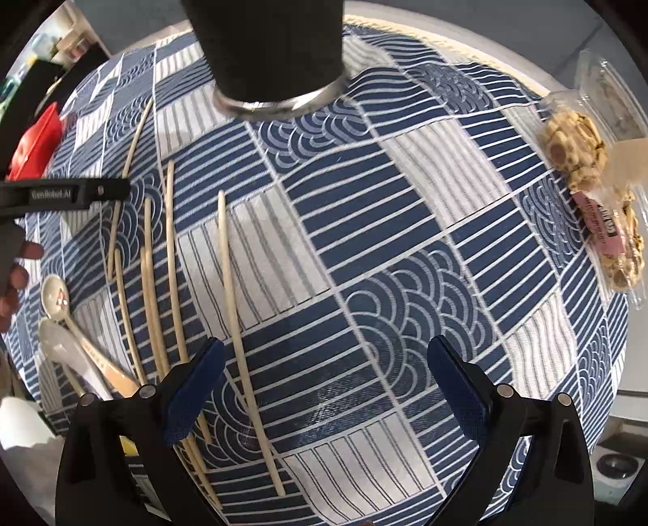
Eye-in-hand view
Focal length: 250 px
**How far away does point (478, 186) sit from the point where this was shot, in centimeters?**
13.4 centimeters or so.

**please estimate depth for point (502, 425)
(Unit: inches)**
That's 1.8 inches.

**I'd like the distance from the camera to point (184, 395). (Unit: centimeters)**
It's about 6.5 centimeters away.

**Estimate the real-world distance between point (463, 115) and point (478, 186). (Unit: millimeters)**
I'd say 70 millimeters.

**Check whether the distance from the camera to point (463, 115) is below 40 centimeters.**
yes

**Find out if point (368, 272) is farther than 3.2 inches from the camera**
yes

